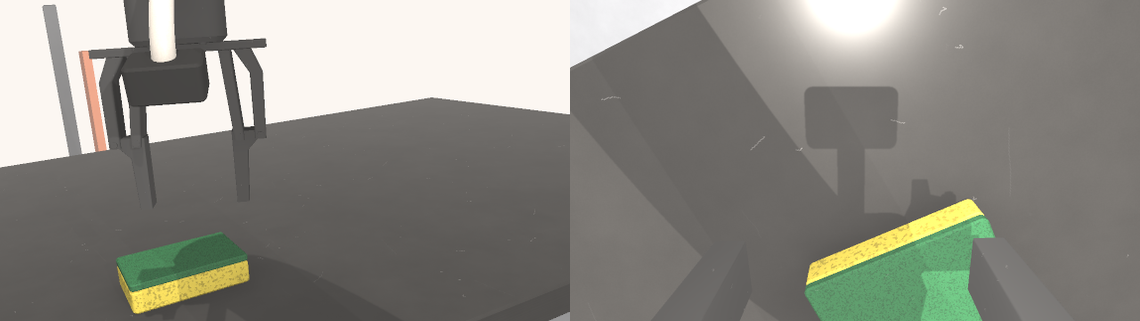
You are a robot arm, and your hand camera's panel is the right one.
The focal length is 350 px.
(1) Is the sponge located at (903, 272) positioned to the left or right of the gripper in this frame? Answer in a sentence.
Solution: The lateral correction needed for the sponge located at (903, 272) is to the right.
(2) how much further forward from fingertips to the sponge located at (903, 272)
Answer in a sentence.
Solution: The approach depth from the fingertips to the sponge located at (903, 272) is about 0.072 m.
